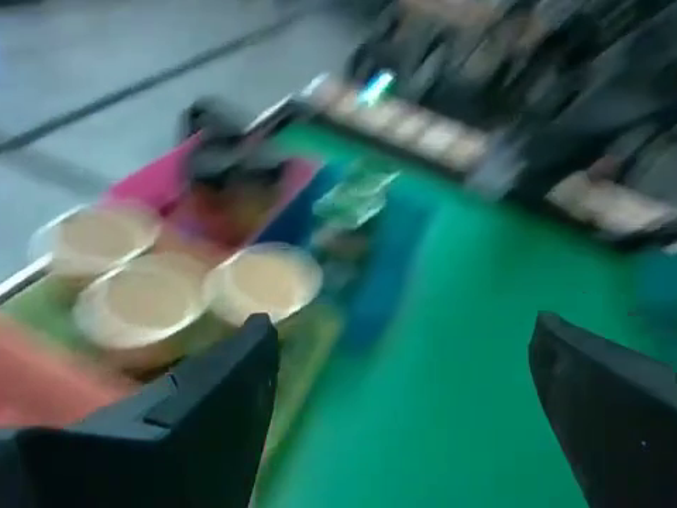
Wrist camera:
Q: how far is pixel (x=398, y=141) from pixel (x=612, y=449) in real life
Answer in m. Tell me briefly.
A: Around 0.62 m, point to point.
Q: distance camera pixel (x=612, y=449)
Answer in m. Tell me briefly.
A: It's 0.07 m away.
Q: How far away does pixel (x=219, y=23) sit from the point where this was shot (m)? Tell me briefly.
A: 3.06 m.
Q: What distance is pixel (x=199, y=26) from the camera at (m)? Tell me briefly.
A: Roughly 2.97 m from the viewpoint.
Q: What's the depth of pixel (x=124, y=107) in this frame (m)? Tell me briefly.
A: Pixel (x=124, y=107) sits about 2.16 m away.
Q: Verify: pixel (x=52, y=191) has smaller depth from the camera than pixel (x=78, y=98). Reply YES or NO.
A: YES
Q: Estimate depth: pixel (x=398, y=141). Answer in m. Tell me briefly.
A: Roughly 0.66 m.
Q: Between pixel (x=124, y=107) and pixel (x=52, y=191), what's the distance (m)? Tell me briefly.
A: Just about 0.67 m.
